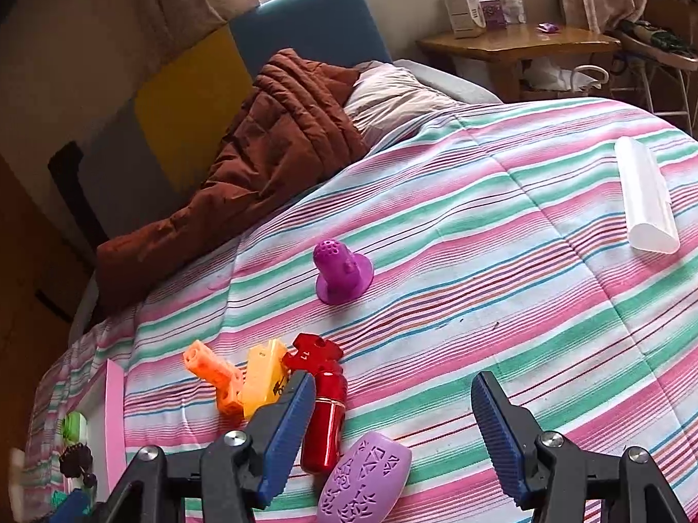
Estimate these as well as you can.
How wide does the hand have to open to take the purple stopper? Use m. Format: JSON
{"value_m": 0.049}

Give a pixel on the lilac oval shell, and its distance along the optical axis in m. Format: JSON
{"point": [363, 485], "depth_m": 0.147}

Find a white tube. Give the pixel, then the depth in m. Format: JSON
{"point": [645, 200], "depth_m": 0.196}

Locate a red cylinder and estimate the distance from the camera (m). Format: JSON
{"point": [325, 421], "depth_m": 0.183}

